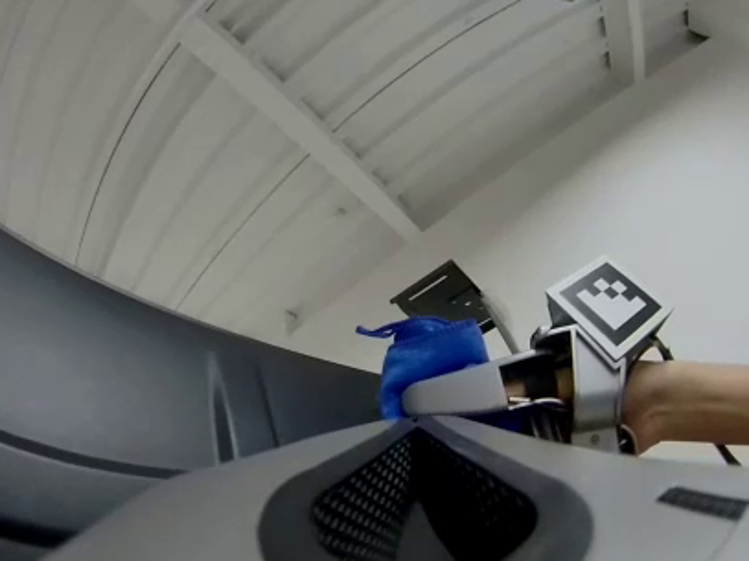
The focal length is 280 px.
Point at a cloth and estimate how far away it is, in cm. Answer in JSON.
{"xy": [435, 363], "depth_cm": 19.3}
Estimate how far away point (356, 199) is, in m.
1.394
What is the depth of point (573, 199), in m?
1.122
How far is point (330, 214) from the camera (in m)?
1.414
